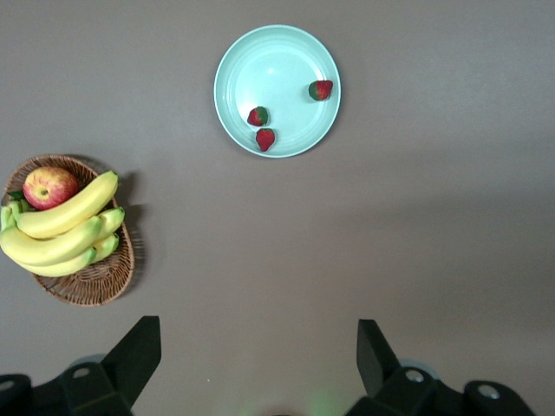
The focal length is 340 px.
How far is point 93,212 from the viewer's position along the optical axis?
531 millimetres

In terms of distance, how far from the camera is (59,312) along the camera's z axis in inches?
25.77

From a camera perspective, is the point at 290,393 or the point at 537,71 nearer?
the point at 537,71

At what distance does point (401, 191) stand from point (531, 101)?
9.67 inches

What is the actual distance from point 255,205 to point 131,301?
0.308 meters

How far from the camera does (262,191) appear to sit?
1.916 feet

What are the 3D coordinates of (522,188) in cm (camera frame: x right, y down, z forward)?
(41.1, -3.9, 56.5)

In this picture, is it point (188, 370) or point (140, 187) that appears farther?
point (188, 370)

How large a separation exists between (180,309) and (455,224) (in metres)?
0.526

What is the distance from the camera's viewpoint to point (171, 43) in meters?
0.536

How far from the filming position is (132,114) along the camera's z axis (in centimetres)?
56.4

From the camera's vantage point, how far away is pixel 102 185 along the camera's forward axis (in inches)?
20.77

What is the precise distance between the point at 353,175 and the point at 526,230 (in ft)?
1.048

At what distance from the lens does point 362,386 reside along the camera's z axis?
0.661 metres

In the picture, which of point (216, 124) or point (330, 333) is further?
point (330, 333)

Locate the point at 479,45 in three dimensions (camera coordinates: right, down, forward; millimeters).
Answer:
(312, -260, 520)

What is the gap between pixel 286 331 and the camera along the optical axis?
2.107ft

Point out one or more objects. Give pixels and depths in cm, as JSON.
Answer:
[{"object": "berries", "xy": [321, 89], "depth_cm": 51.2}, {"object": "plate", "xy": [277, 70], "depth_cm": 53.5}]
